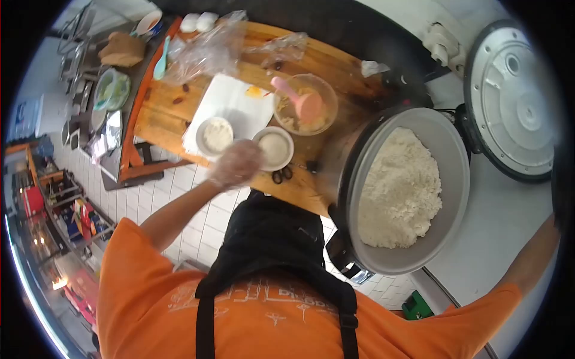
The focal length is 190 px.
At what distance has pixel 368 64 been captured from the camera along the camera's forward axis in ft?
1.56

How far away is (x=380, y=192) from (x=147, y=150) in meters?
1.55

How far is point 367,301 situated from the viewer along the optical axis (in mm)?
218

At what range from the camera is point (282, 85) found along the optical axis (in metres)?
0.43

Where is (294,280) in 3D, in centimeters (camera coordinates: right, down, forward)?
(1.8, 16.1, 28.2)

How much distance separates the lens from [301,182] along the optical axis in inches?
24.26

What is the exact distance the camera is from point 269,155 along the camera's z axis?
0.53 metres

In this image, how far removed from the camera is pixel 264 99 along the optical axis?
557 millimetres

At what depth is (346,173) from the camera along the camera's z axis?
30.4cm

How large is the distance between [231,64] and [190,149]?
327 millimetres

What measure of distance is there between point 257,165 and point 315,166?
218 mm

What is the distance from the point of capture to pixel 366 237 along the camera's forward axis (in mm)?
409

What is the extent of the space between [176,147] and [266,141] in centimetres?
34.1

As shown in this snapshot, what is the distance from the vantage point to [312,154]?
59.6 cm

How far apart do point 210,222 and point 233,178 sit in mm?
1112

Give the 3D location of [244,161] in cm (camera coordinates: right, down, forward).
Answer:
(-9.0, -5.2, 40.5)

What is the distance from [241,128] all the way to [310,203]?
13.48 inches

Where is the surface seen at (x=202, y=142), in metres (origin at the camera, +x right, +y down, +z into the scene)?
(-0.266, -0.139, 0.548)
